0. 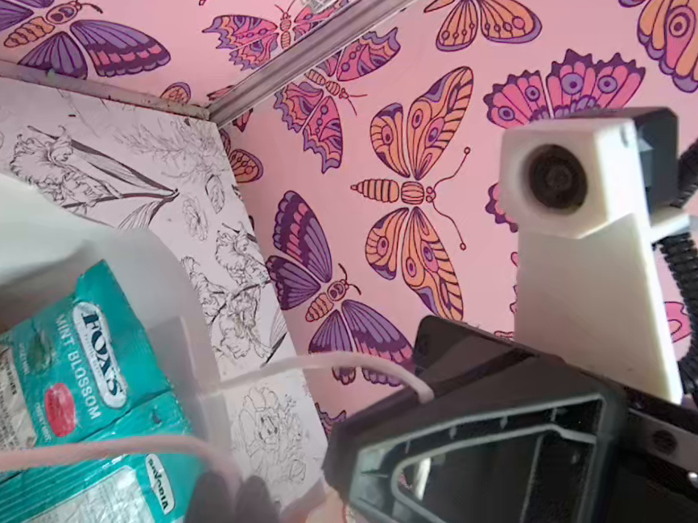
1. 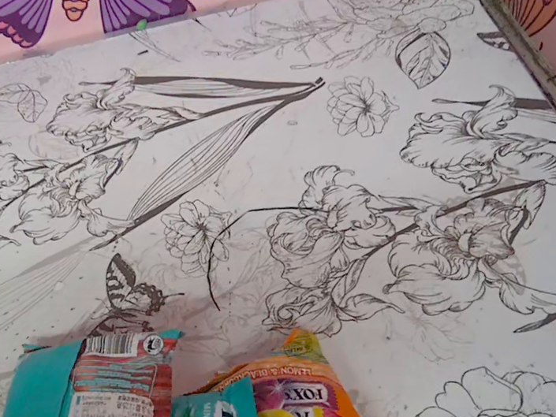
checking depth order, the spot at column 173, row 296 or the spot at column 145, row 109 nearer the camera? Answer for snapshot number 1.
The spot at column 173, row 296
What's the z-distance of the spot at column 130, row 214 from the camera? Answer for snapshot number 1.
Around 0.423 m
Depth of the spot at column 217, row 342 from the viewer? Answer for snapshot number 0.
Around 0.674 m
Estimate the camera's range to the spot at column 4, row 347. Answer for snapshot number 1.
Around 0.355 m
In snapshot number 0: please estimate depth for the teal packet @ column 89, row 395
Around 0.224 m
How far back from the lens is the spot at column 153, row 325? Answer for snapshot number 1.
Around 0.370 m
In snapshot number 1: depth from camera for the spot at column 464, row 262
Around 0.407 m
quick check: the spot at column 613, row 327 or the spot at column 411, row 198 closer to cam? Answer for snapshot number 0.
The spot at column 613, row 327
